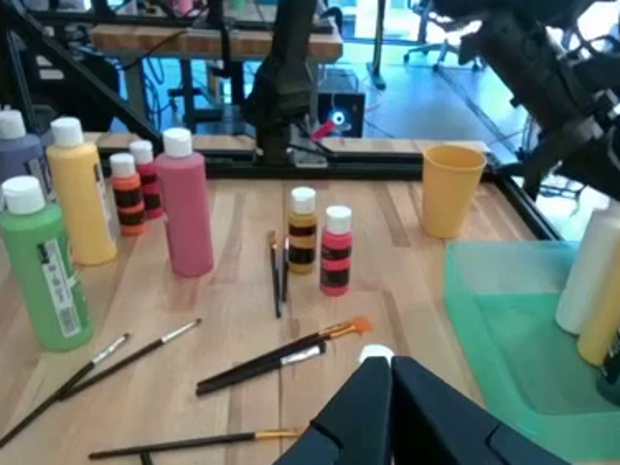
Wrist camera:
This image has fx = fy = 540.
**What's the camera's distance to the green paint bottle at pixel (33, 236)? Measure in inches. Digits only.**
17.0

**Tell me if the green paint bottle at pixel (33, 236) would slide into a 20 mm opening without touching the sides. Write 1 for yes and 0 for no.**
0

